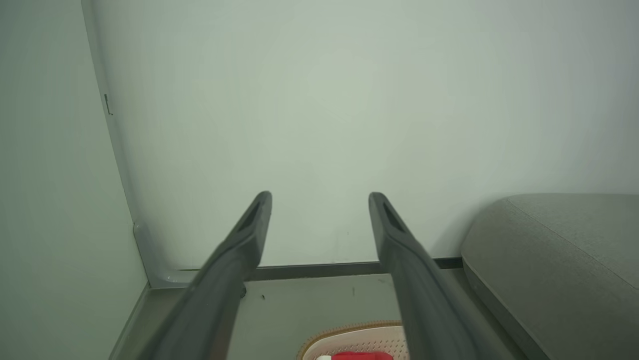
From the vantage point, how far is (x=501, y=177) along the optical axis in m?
0.684

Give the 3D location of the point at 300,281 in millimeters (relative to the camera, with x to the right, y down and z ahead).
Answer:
(-63, 276, 730)

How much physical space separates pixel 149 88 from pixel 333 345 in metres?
0.610

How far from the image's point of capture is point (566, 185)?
28.85 inches

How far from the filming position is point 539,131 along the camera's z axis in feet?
2.065

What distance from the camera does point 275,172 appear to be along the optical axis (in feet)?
1.879

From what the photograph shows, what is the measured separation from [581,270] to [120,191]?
3.065ft

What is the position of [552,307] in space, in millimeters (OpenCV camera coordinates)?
(485, 245, 477)

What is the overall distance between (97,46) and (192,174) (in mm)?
278

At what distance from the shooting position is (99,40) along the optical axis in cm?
39.2

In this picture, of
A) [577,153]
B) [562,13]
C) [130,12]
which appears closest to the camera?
[130,12]

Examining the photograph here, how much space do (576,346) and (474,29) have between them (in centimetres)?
66.8

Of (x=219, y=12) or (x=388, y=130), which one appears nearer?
(x=219, y=12)

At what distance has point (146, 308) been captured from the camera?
1.955 ft

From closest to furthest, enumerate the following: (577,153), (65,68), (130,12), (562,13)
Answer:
(65,68) < (130,12) < (562,13) < (577,153)

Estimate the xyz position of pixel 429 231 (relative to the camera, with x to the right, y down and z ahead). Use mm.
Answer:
(333, 125, 740)

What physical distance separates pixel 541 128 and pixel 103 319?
1.096 metres

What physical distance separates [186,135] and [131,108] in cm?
11.1

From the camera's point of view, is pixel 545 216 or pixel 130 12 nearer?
pixel 130 12

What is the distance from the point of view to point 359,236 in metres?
0.706

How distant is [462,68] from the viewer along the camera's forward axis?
0.526m

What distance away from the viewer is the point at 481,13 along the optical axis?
47.7cm

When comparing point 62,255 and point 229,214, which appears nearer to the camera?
point 62,255
